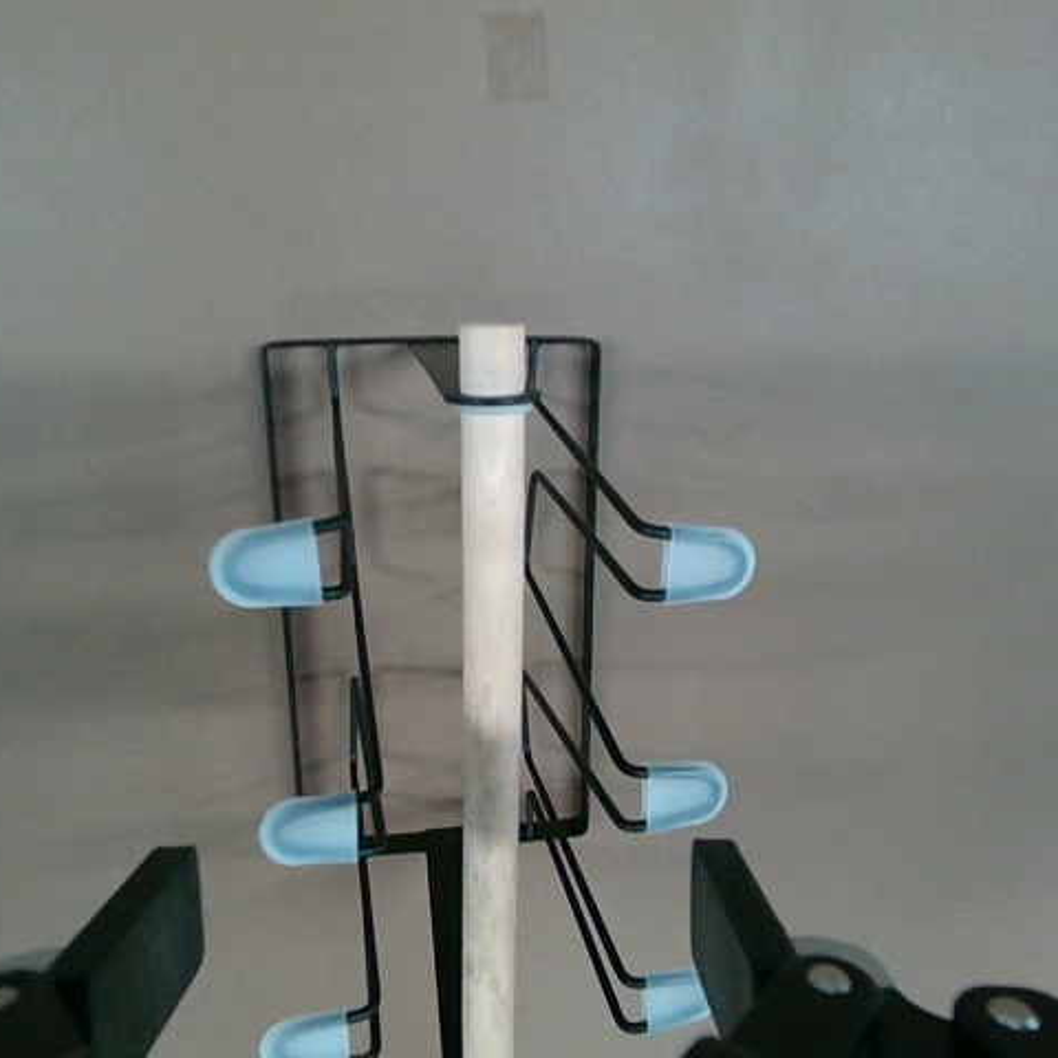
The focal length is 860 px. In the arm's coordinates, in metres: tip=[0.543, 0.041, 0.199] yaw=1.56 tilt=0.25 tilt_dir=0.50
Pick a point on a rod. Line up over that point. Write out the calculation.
Rod: at (490, 664)
Where the gripper would land: (416, 545)
Offset right in the image ~ 0.013 m
Offset up in the image ~ 0.024 m, ignoring height (the point only appears below the landing spot because of the viewpoint)
Image right, in the arm's axes = (cos(yaw), sin(yaw)) = (cos(1.56), sin(1.56)) = (0.011, 1.000)
Image up, in the arm's axes = (-sin(yaw), cos(yaw)) = (-1.000, 0.011)
Move = offset right * image right + offset up * image up = 0.013 * (0.011, 1.000) + 0.024 * (-1.000, 0.011) = (-0.024, 0.013) m
New position = tip + move = (0.543, 0.041) + (-0.024, 0.013) = (0.519, 0.054) m
Distance to move = sqrt((-0.024)**2 + 0.013**2) = 0.027 m
Lined up before the move (within 0.02 m)? 0.027 >= 0.02, so no
